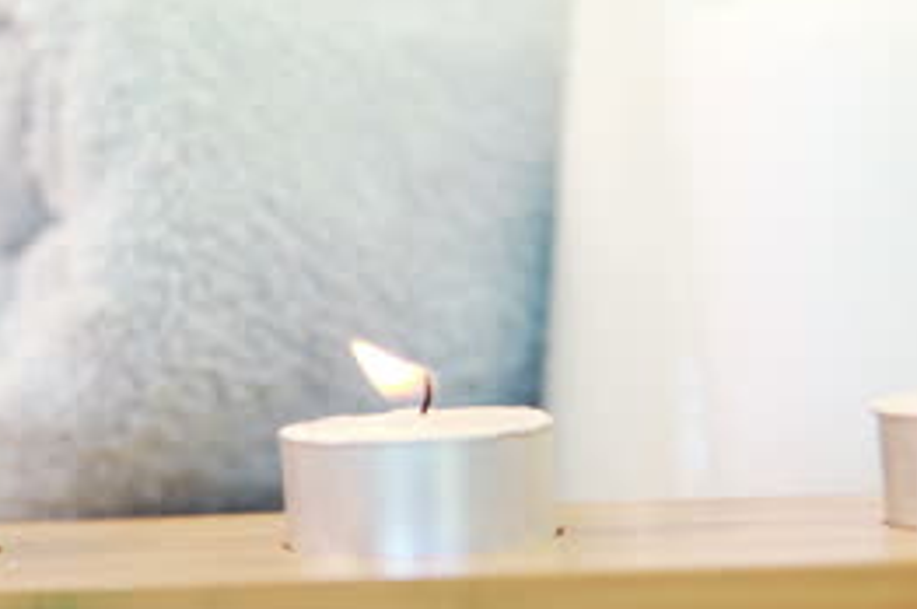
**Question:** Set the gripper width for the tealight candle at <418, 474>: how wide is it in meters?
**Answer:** 0.037

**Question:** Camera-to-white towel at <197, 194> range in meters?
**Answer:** 0.514

